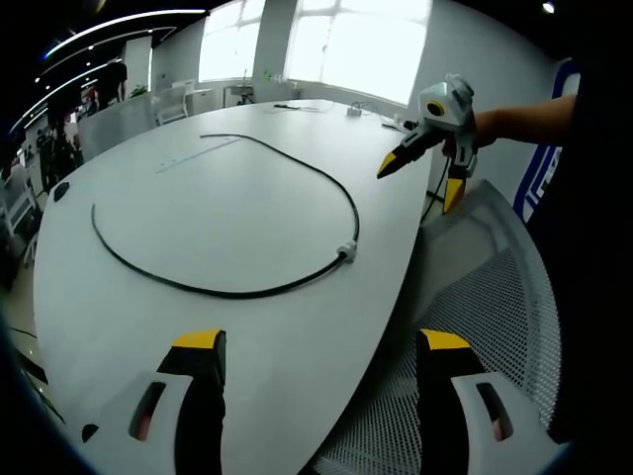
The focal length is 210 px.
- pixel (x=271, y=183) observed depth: 40.9 centimetres
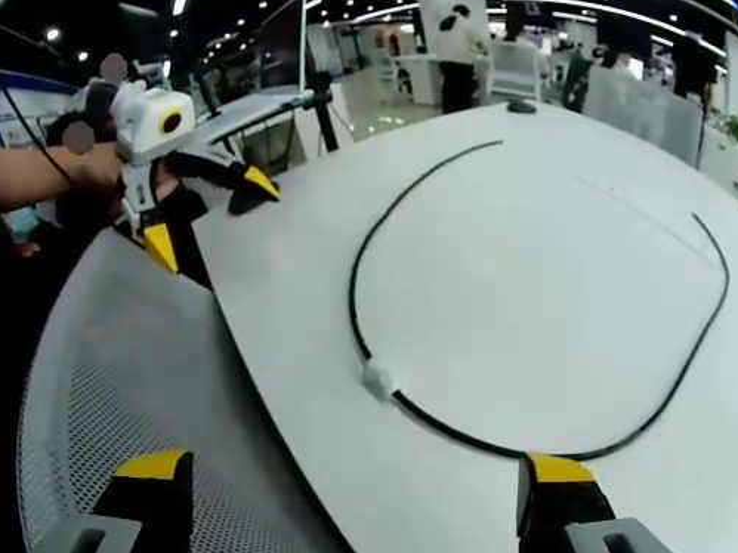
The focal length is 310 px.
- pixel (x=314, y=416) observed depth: 22.3 centimetres
